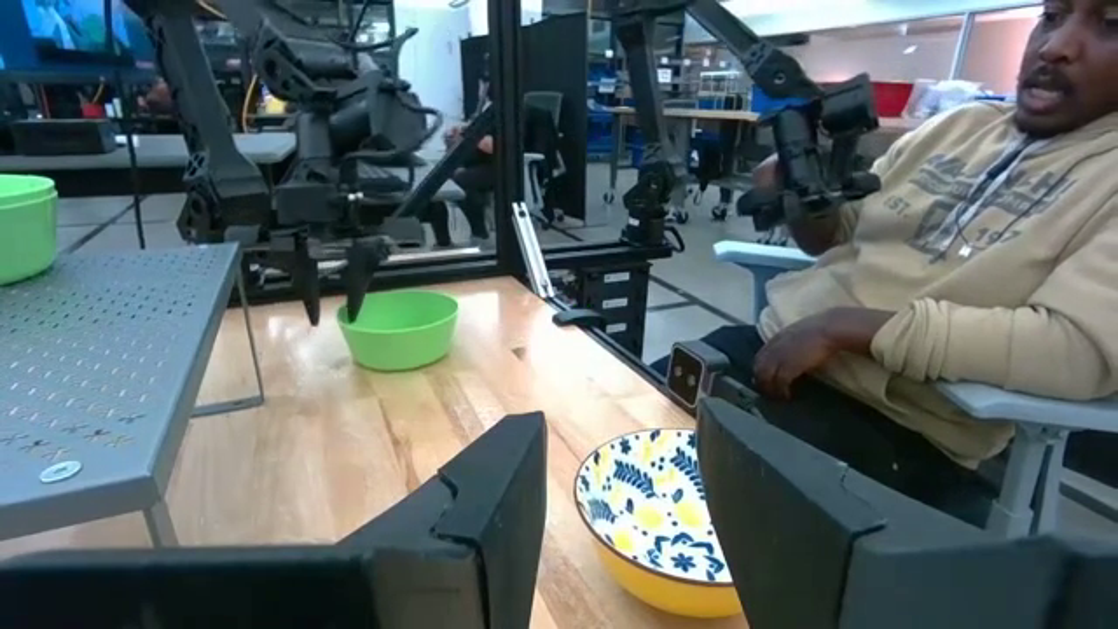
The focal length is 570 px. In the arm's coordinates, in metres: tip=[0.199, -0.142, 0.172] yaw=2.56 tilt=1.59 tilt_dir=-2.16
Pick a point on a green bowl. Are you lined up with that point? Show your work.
Green bowl: pixel (397, 334)
Going straight down, the gripper lands: below the picture
Gap right in the picture ~ -0.158 m
Gap up in the picture ~ 0.387 m
Picture right, in the arm's axes = (cos(yaw), sin(yaw)) = (cos(2.56), sin(2.56)) = (-0.836, 0.549)
Picture up, in the arm's axes = (-sin(yaw), cos(yaw)) = (-0.549, -0.836)
Move = gap right * picture right + gap up * picture up = -0.158 * (-0.836, 0.549) + 0.387 * (-0.549, -0.836) = (-0.080, -0.410) m
New position = tip + move = (0.199, -0.142) + (-0.080, -0.410) = (0.119, -0.552) m
Length of the move = sqrt((-0.080)**2 + (-0.410)**2) = 0.418 m
Lined up (within 0.02 m)? 0.418 >= 0.02, so no
